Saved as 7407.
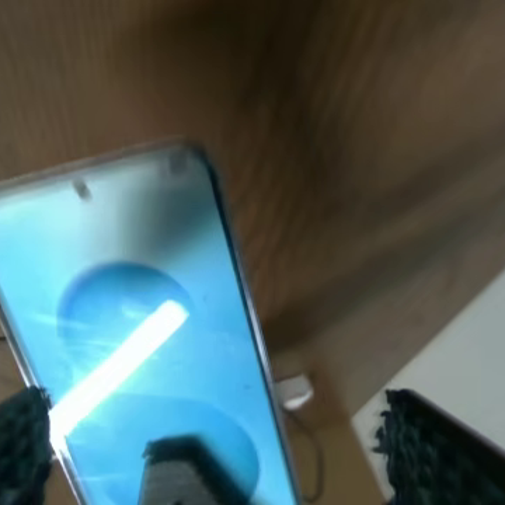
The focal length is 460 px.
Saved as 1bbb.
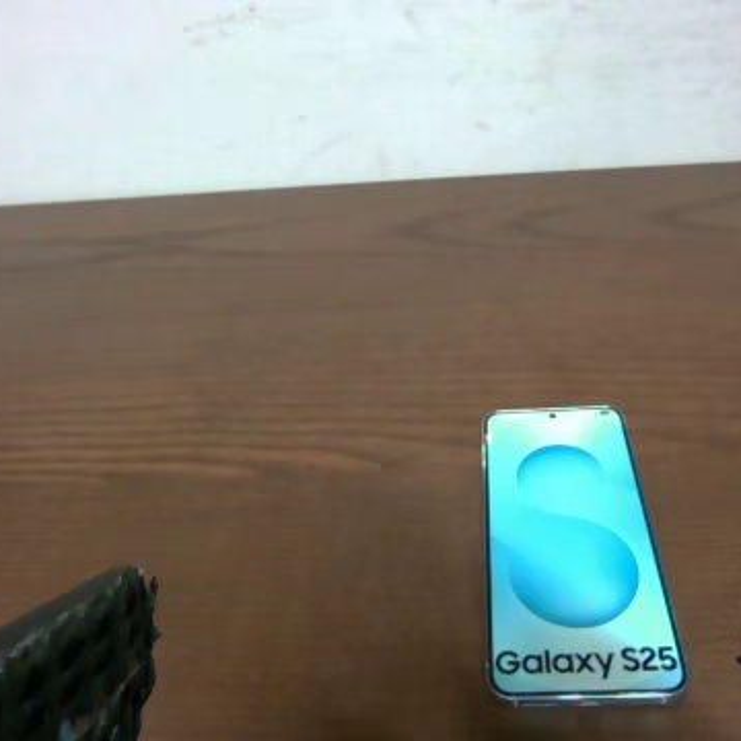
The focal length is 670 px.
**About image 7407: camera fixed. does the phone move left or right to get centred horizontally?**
right

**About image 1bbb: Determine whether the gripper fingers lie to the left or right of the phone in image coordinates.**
left

